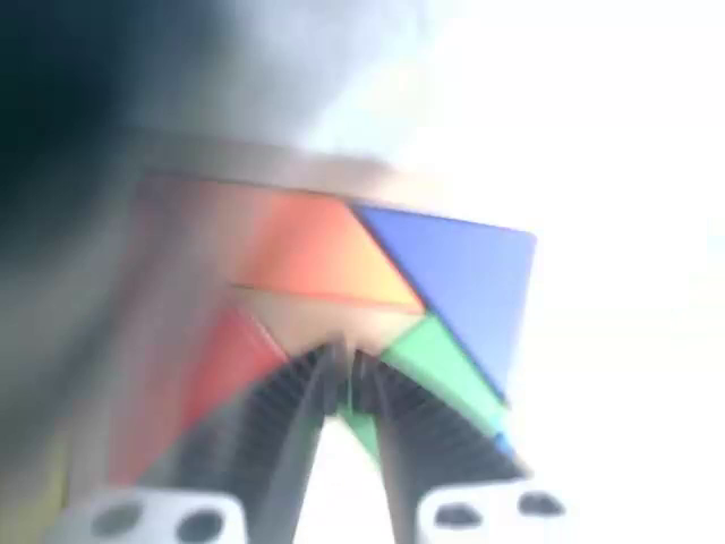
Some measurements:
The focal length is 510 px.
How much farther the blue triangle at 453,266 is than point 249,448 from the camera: 0.049 meters.
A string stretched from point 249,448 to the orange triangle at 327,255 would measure 0.062 meters.
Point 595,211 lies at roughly 0.137 meters from the camera.
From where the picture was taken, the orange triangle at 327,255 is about 0.139 meters away.
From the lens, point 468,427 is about 0.095 meters away.
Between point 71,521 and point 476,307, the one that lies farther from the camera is point 476,307.
